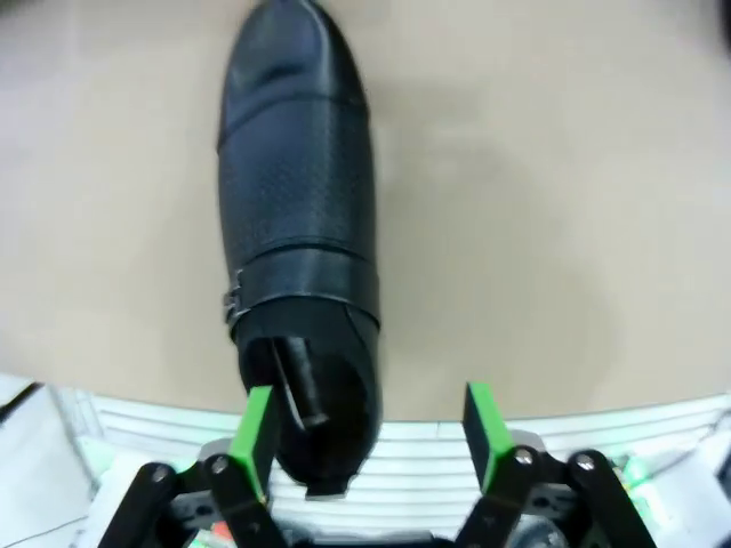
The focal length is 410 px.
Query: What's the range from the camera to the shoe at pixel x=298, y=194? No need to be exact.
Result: 7in
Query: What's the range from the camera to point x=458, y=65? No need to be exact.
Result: 8in
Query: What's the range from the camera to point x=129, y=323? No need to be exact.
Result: 11in
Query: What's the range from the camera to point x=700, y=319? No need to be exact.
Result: 10in
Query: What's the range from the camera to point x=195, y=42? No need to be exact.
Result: 8in
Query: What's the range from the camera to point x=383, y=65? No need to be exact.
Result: 8in
